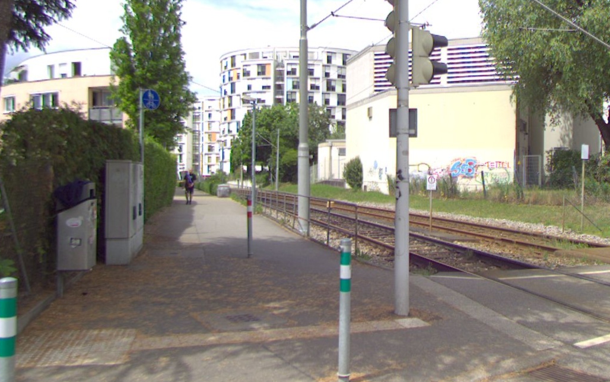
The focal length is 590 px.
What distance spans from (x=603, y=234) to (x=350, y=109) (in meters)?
36.2

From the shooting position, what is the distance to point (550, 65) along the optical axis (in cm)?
2907

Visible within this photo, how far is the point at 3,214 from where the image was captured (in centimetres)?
495

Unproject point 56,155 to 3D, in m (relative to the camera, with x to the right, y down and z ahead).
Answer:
(-2.46, -0.34, 6.16)

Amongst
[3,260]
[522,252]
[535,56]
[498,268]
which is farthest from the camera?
[535,56]

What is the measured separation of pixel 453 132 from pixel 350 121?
1384 cm

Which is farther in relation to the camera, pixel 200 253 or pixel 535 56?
pixel 535 56

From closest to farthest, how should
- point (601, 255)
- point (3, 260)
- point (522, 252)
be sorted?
point (3, 260)
point (601, 255)
point (522, 252)

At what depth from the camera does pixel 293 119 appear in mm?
76473

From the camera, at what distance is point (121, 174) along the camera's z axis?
8.37 meters

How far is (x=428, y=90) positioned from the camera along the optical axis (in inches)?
1556

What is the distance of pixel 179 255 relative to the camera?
30.3 feet

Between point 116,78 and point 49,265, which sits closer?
point 49,265

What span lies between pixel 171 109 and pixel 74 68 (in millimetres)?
17013

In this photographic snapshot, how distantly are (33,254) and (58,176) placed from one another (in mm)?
894

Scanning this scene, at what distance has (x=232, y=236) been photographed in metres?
12.0

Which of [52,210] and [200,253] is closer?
[52,210]

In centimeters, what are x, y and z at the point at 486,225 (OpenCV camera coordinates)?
(598, 109, 1893)

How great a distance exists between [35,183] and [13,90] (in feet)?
168

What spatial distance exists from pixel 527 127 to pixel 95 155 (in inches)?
1496

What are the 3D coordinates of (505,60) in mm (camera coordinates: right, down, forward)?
(10918, -6841, 31041)

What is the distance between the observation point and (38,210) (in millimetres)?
5827

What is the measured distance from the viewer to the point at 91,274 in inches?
293
